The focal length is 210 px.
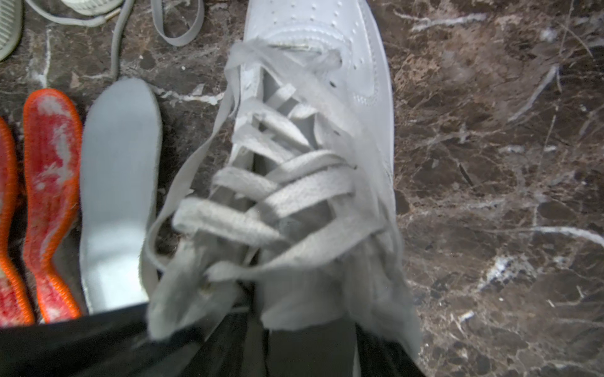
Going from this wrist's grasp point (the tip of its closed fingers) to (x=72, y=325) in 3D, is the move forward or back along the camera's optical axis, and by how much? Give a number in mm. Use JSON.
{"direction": "back", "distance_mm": 30}

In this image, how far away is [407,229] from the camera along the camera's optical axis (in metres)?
0.158

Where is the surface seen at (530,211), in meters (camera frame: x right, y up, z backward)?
(0.158, -0.011, -0.144)

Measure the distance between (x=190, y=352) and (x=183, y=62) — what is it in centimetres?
20.9

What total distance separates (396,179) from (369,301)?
0.110 metres

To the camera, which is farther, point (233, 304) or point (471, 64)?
point (471, 64)

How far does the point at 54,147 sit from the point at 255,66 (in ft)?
0.807

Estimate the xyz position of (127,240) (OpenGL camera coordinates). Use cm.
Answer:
(-14.6, -3.7, -18.0)

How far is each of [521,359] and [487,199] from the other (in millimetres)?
106

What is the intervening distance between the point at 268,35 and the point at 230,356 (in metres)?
0.136

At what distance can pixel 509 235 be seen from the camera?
14.7cm

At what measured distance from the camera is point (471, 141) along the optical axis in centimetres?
15.0

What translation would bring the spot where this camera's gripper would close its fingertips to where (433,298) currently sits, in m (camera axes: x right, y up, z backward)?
(0.099, -0.021, -0.061)

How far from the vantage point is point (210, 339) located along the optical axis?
0.239ft

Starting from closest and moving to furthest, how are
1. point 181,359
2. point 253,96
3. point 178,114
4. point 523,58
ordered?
1. point 181,359
2. point 253,96
3. point 523,58
4. point 178,114

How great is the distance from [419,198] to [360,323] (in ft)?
0.369

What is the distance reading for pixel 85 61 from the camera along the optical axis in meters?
0.207

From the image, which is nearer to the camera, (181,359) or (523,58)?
(181,359)

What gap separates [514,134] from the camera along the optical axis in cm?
14.5

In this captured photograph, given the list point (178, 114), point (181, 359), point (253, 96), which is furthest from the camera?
point (178, 114)

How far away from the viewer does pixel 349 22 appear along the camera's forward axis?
0.376 feet

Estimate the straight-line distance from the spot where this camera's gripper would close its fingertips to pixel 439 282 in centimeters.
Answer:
11.9

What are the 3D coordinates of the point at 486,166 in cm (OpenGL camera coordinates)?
(13.2, 1.8, -14.9)

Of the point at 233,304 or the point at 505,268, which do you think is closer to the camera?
the point at 233,304

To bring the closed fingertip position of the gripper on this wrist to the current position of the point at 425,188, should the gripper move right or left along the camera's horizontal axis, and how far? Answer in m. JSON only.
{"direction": "right", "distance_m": 0.093}

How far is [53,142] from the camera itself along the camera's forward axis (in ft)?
0.678

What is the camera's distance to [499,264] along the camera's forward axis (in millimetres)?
148
